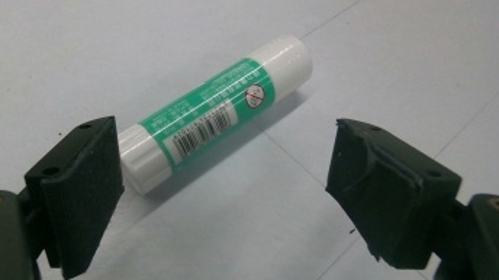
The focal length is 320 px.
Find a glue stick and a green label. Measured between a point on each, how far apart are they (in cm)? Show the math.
Glue stick: pixel (164, 141), depth ~ 11.9 cm
Green label: pixel (187, 125), depth ~ 12.2 cm
Offset in the image plane ~ 1.1 cm
Depth offset = 12.2 - 11.9 = 0.3 cm
Distance = sqrt(offset in the image plane**2 + depth offset**2) = sqrt(1.1**2 + 0.3**2) = 1.1 cm
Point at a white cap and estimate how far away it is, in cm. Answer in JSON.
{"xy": [285, 57], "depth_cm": 14.0}
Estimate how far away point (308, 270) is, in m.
0.121
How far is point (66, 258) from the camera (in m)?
0.079
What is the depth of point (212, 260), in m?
0.122
